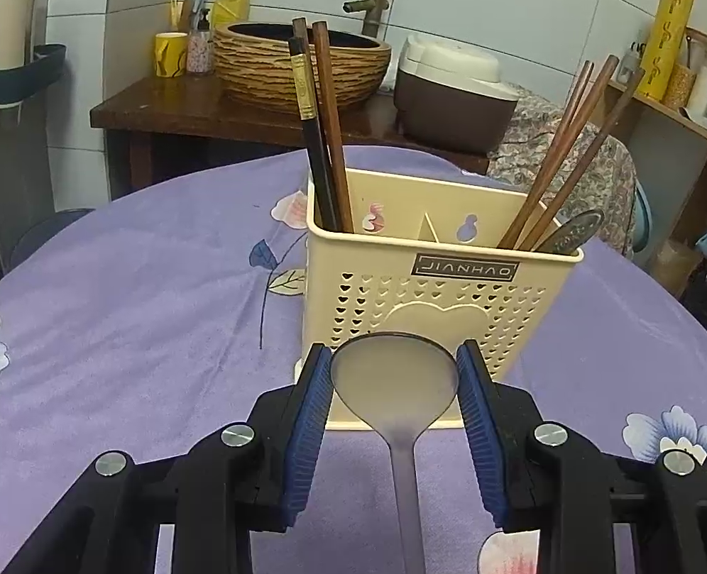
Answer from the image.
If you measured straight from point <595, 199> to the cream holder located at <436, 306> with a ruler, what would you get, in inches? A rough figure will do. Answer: Just about 31 in.
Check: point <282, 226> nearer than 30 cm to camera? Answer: No
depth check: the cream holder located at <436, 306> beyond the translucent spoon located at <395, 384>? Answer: Yes
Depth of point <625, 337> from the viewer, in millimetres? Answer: Its depth is about 396 mm.
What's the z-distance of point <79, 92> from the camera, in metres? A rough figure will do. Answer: Maybe 0.71 m.
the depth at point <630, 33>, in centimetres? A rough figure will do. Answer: I'd say 98 cm.
